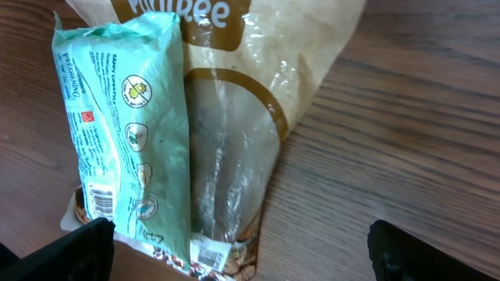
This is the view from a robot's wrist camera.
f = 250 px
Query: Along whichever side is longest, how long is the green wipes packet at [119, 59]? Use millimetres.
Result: 103
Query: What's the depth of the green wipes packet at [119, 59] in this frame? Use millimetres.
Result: 100
